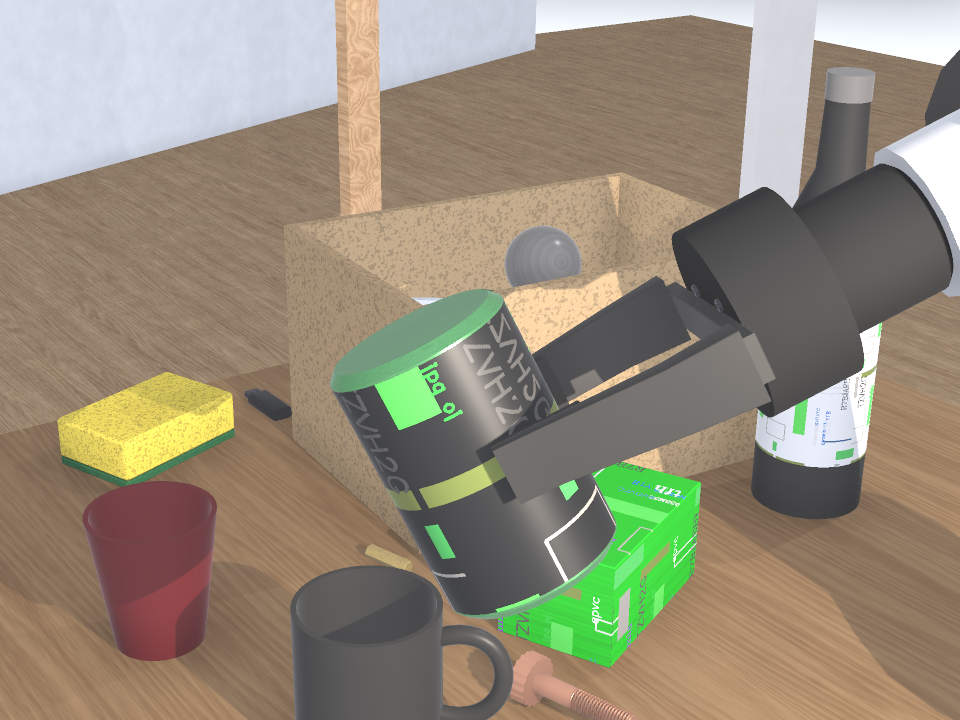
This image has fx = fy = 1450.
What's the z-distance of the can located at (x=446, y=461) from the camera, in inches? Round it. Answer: about 21 inches
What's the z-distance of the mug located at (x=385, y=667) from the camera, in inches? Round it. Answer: about 28 inches
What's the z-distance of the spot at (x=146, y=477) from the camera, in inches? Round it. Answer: about 41 inches
